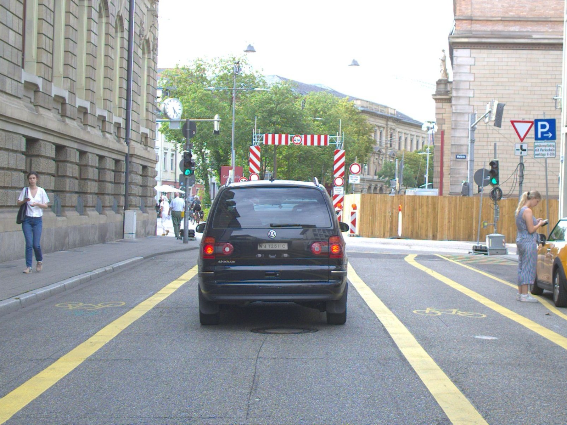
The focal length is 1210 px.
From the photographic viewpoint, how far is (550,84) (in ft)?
193

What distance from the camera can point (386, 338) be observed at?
13597 millimetres

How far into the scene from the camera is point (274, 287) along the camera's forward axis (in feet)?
44.5

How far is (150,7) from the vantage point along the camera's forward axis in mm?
43046

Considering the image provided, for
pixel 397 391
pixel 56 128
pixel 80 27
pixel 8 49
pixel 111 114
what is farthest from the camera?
pixel 111 114

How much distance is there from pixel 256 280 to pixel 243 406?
4385 millimetres

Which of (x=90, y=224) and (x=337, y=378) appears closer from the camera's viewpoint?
(x=337, y=378)

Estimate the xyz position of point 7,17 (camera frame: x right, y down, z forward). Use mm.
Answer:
(-5551, -3901, 24371)

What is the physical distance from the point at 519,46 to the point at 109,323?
154ft

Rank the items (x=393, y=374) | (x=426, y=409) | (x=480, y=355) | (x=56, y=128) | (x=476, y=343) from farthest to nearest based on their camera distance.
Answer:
(x=56, y=128) → (x=476, y=343) → (x=480, y=355) → (x=393, y=374) → (x=426, y=409)

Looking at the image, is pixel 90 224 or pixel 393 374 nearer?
pixel 393 374

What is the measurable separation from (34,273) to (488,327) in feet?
31.6

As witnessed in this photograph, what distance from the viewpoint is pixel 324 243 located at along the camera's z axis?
13.6 metres

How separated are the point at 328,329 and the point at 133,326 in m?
2.37

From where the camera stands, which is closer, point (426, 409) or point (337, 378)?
point (426, 409)

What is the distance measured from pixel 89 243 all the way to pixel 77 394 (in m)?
23.5

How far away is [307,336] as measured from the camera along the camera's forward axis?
1370 centimetres

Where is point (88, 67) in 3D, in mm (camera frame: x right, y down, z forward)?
(-5598, -4134, 34728)

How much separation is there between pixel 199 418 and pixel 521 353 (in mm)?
5250

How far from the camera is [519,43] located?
58.9 m

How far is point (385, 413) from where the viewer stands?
28.9 feet

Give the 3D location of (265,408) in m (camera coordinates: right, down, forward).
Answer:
(-0.13, 1.44, 8.98)

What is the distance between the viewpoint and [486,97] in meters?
59.3
